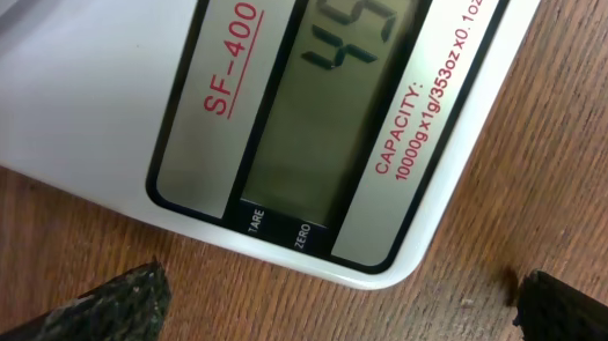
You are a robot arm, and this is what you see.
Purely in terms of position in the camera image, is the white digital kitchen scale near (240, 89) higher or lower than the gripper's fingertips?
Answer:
Higher.
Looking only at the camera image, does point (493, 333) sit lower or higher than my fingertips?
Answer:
Lower.
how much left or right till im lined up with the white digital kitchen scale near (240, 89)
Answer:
0.021 m to the left.
